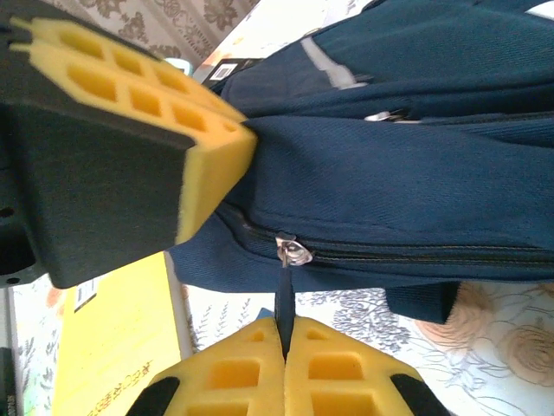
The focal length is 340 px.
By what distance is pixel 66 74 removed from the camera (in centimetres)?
6.9

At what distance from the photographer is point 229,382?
0.235 feet

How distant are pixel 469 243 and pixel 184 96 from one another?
0.092 metres

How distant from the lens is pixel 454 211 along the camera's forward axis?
0.299ft

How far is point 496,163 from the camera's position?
0.287 feet

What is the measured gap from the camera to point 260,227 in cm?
11.9

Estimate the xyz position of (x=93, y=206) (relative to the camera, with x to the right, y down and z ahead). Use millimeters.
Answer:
(-42, 0, 75)

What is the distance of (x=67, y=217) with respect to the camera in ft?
0.244

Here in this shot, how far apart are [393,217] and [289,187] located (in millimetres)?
33

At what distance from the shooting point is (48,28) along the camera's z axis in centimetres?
7.9

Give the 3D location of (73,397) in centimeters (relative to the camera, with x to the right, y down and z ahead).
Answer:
(-17.4, 15.9, 28.1)

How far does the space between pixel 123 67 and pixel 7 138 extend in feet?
0.143

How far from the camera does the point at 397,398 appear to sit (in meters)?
0.055

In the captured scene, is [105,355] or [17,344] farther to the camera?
[17,344]

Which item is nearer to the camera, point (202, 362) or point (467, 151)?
point (202, 362)

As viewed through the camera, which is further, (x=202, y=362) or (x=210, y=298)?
(x=210, y=298)

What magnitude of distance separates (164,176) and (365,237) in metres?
0.061

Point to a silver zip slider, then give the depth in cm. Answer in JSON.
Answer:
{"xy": [293, 250], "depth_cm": 11.3}
